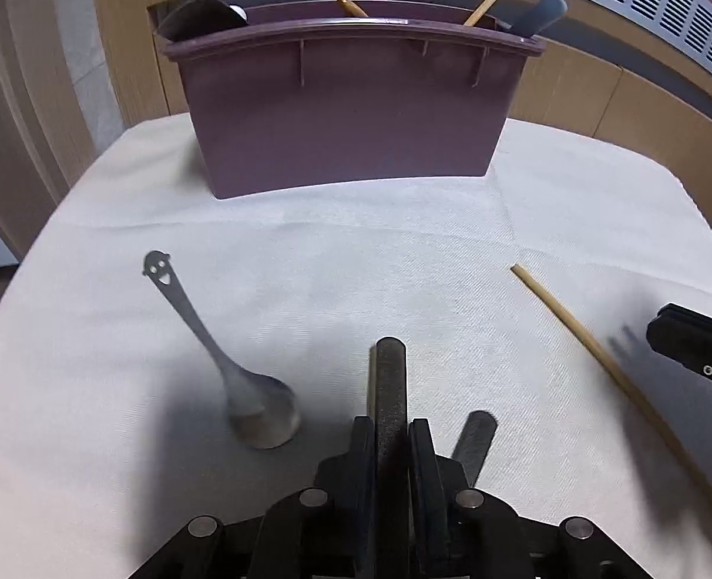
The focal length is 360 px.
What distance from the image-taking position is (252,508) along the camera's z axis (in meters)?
0.107

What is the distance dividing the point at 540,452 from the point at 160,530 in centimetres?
15.2

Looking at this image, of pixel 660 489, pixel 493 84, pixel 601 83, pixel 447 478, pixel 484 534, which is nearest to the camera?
pixel 484 534

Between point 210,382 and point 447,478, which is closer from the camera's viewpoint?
point 447,478

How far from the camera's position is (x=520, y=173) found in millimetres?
237

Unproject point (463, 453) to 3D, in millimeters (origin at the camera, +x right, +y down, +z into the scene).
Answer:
(40, 61, 121)

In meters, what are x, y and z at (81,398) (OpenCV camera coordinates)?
(-0.130, 0.045, 0.127)

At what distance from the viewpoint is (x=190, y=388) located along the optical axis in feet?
0.443

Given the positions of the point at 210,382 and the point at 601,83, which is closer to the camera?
the point at 210,382

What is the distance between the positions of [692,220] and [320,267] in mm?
353

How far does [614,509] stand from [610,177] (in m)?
0.274

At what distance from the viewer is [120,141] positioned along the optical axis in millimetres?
266

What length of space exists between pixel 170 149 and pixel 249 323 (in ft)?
0.623

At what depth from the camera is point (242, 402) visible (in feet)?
0.435

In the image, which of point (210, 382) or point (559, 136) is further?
point (559, 136)

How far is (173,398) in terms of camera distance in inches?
5.19

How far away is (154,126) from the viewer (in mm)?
279

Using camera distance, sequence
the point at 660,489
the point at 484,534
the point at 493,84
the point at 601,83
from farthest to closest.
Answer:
1. the point at 601,83
2. the point at 493,84
3. the point at 660,489
4. the point at 484,534

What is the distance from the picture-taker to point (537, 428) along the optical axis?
0.415 ft

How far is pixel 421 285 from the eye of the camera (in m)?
0.170

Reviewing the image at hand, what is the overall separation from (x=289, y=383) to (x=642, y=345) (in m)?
0.183

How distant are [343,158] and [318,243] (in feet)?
0.185

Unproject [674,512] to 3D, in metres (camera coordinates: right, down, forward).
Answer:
(0.148, 0.100, 0.094)
